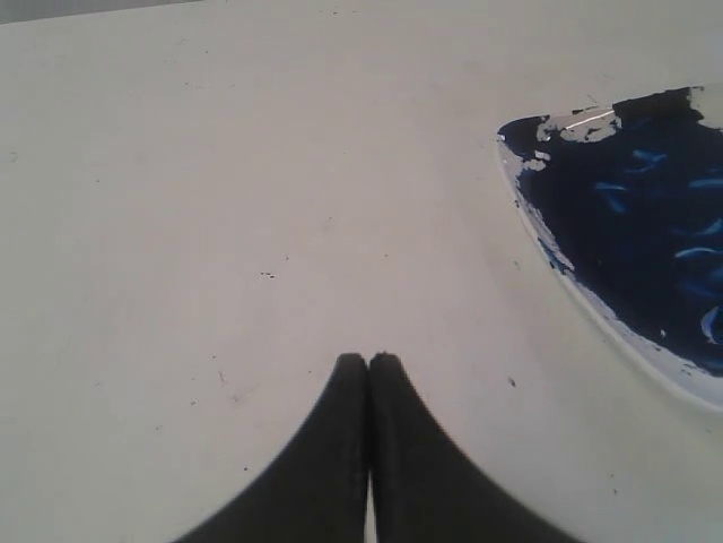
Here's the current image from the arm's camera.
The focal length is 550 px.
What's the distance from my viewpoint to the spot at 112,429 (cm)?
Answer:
25.6 cm
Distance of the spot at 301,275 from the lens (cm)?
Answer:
31.6 cm
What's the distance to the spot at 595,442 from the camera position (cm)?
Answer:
23.6 cm
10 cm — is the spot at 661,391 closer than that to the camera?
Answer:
no
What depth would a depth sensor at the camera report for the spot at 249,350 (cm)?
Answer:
28.1 cm
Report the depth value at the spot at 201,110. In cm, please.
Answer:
45.6 cm
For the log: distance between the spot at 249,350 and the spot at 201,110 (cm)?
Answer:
25.0 cm
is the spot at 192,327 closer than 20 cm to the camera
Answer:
no
